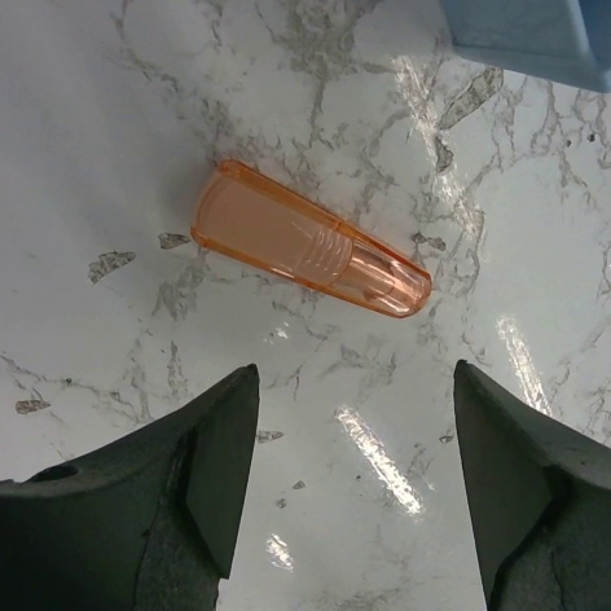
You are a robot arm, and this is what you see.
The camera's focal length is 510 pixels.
* **the light blue bin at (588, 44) left or right of hand:** Right
* **fingertip plane to the light blue bin:** 0.6 in
